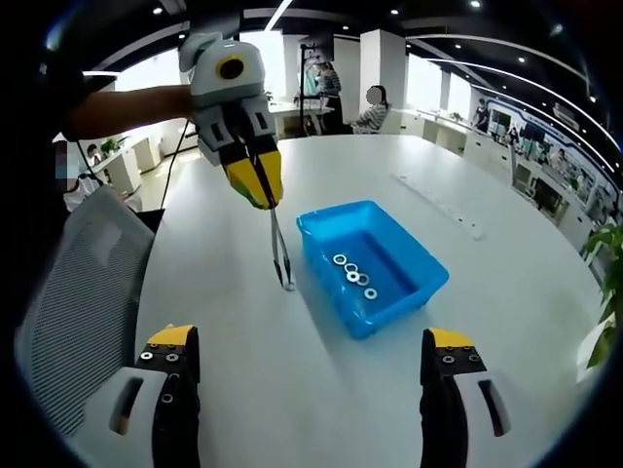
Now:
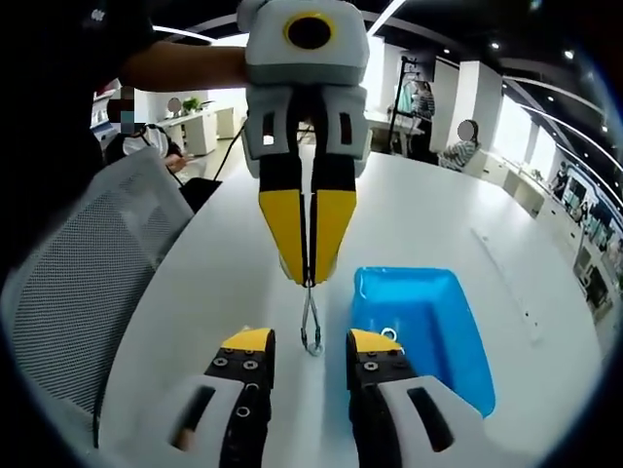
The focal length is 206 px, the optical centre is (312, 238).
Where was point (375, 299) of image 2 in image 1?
[319, 237]
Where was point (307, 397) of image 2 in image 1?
[298, 323]
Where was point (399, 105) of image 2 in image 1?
[305, 91]
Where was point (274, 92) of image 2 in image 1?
[211, 110]
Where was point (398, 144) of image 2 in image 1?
[311, 126]
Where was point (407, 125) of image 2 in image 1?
[316, 106]
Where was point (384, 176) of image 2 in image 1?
[302, 156]
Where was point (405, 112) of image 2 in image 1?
[312, 95]
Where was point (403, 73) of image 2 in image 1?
[304, 60]
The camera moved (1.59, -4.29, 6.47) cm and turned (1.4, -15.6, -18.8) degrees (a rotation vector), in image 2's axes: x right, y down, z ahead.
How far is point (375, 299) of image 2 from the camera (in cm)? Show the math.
In image 1: (319, 237)
Lens distortion: small
Corrected for the turn = (319, 237) rotated by (-1.4, 15.6, 18.8) degrees = (375, 254)
Shift in y = 254 - 299 = -45 px
Pixels from centre = 254 - 238 = 16 px
Depth = (focal length · move down - pixels from centre · move ahead) / shift = (206 · (-4.29) - 16 · 6.47) / (-45) = (-883.74 - 103.52) / (-45) = -987.26 / (-45) = 21.9 cm
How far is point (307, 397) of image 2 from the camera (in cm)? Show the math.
In image 1: (298, 323)
Lens distortion: too large to triangulate
Estimated depth ≈ 14.0 cm
